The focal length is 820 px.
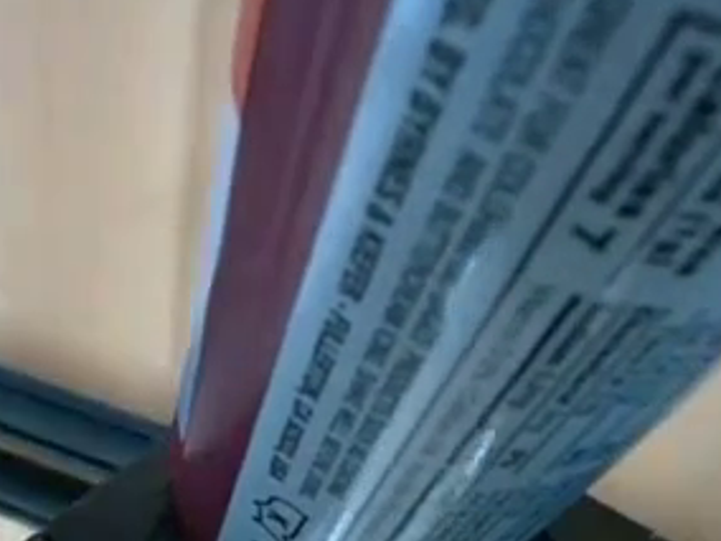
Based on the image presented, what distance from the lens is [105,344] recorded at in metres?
0.291

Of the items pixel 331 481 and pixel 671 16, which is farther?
pixel 331 481

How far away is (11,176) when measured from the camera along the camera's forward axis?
256 mm

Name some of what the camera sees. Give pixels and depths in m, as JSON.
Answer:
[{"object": "red food coloring bottle", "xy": [511, 242], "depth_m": 0.049}]

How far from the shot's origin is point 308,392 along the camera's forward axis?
61 mm

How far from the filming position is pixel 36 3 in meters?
0.220

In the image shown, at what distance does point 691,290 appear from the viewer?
0.167ft

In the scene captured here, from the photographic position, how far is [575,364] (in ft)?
0.180

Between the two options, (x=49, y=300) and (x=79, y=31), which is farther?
(x=49, y=300)

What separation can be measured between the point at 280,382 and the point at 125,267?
0.218m

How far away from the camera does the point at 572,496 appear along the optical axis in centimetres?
7.0

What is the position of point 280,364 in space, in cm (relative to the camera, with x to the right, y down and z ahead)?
(-0.6, 0.7, 6.1)

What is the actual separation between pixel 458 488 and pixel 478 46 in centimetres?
3.5

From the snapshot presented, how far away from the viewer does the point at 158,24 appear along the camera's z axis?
0.217 meters

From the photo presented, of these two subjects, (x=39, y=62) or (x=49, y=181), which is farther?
(x=49, y=181)

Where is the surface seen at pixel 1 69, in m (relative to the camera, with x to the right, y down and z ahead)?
(-0.106, -0.060, 0.234)

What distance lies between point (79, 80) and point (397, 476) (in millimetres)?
200
